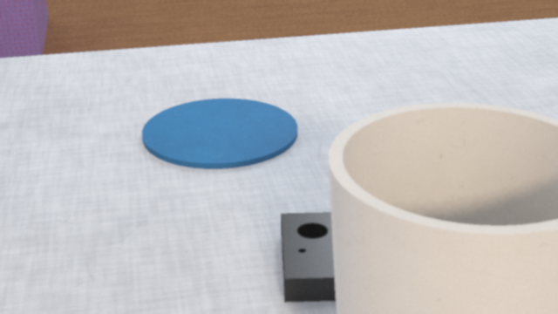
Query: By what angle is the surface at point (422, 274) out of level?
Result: 87 degrees.
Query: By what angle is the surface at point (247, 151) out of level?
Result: 0 degrees.
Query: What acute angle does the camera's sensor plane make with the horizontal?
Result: 64 degrees.
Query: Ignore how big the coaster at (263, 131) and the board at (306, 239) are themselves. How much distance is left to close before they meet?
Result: 8.2 cm.
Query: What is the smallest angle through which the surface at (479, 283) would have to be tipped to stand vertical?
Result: 3 degrees.
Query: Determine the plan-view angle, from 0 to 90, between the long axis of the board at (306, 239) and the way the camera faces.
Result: 1 degree.
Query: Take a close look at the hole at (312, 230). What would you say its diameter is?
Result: 1.6 cm.
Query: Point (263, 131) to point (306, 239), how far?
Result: 15.0 cm.
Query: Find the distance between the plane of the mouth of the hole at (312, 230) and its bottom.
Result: 0.8 cm.
